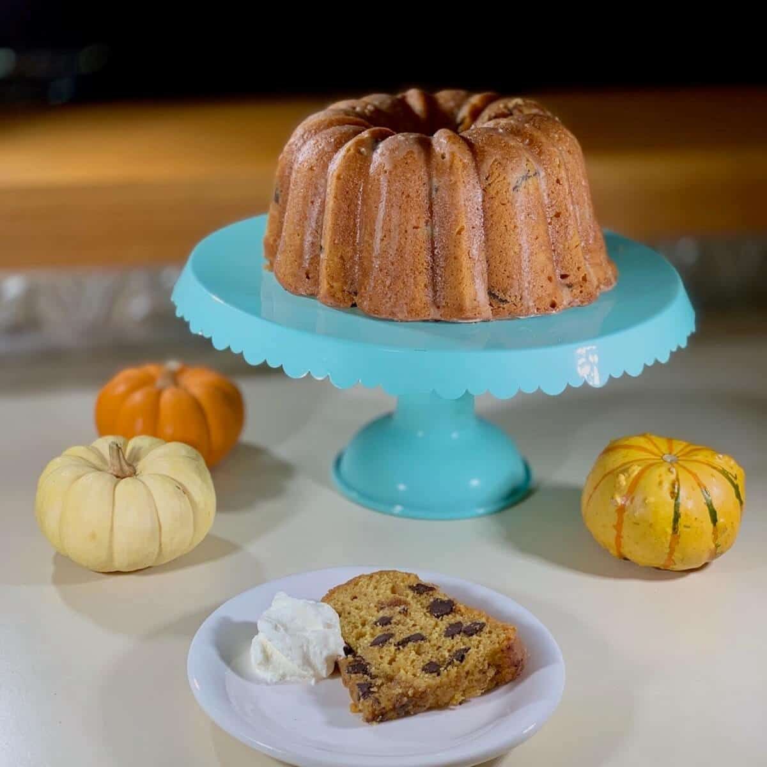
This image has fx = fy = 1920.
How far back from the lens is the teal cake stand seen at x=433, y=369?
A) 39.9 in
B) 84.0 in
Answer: A
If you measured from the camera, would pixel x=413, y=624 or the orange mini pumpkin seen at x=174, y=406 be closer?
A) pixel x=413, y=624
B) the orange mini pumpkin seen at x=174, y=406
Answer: A
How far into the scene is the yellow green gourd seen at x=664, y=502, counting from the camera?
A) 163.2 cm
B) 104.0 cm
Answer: B
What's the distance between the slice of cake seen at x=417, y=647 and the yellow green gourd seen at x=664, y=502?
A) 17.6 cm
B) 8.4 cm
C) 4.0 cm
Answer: A
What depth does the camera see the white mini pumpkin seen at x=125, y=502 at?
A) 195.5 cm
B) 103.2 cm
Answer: B
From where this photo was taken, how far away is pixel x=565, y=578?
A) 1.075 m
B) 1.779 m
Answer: A
